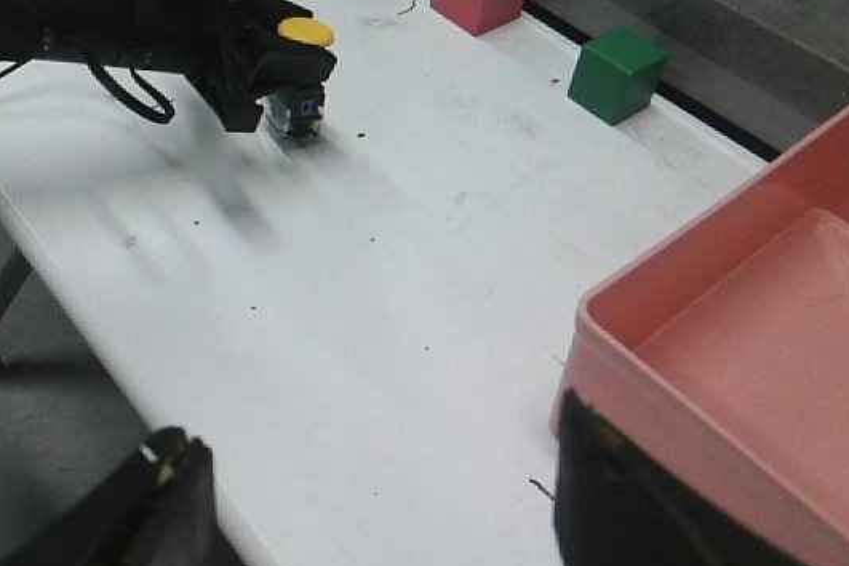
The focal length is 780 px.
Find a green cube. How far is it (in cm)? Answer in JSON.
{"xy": [619, 66], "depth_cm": 59.5}
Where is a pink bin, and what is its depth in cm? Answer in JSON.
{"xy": [726, 352], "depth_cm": 48.0}
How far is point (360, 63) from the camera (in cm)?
65.7
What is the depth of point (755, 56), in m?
0.57
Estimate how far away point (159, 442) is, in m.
0.10
